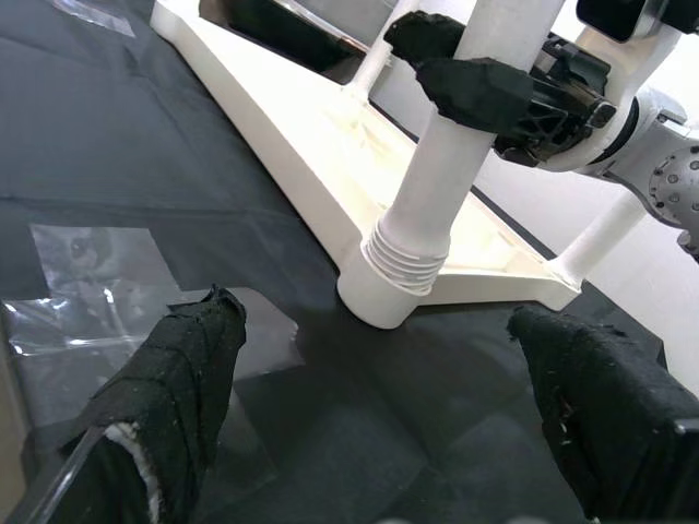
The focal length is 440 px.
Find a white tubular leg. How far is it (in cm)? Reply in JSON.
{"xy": [607, 229], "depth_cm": 51.0}
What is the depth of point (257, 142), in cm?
40.6
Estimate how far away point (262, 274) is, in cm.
27.1
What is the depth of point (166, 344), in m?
0.075
